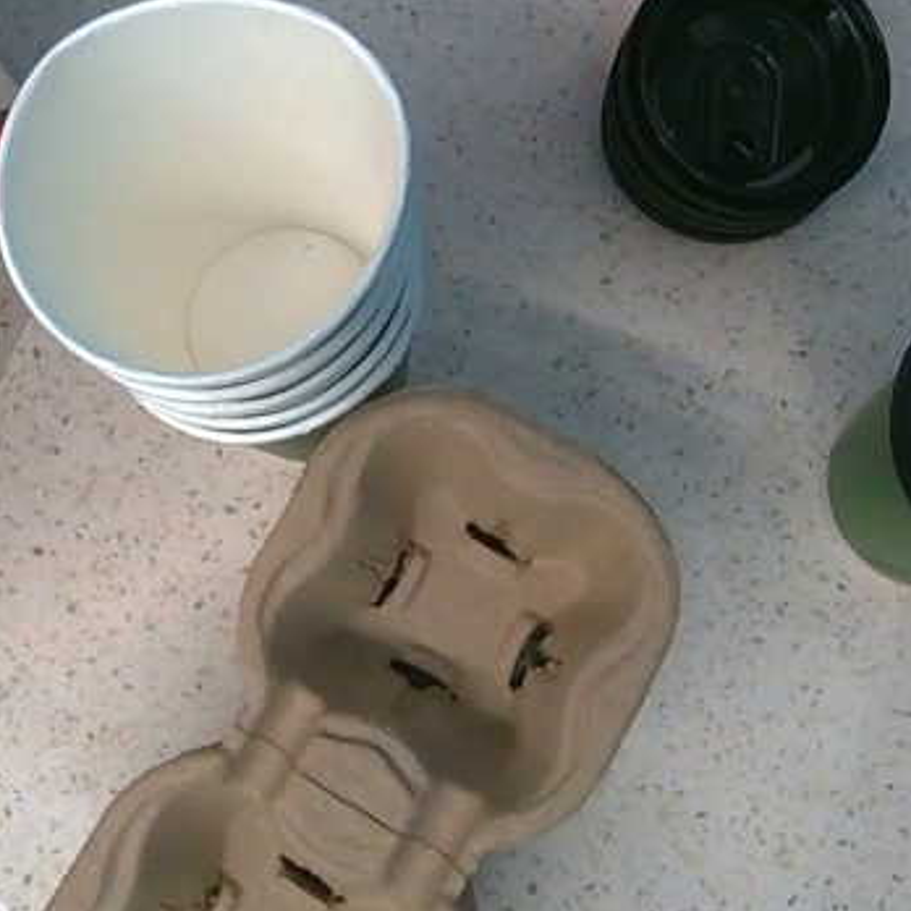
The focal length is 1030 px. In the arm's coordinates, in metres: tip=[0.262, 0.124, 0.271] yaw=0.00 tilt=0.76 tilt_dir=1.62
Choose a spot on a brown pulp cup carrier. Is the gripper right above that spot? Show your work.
Brown pulp cup carrier: at (459, 600)
Going straight down, the gripper lands at: (464, 698)
Gap right in the image ~ -0.001 m
Gap up in the image ~ 0.028 m
Image right, in the arm's axes = (cos(yaw), sin(yaw)) = (cos(0.00), sin(0.00)) = (1.000, 0.000)
Image up, in the arm's axes = (-sin(yaw), cos(yaw)) = (0.000, 1.000)
Move = gap right * image right + gap up * image up = -0.001 * (1.000, 0.000) + 0.028 * (0.000, 1.000) = (-0.001, 0.028) m
New position = tip + move = (0.262, 0.124) + (-0.001, 0.028) = (0.261, 0.152) m
Length of the move = sqrt((-0.001)**2 + 0.028**2) = 0.028 m
Lined up (within 0.02 m)? 0.028 >= 0.02, so no
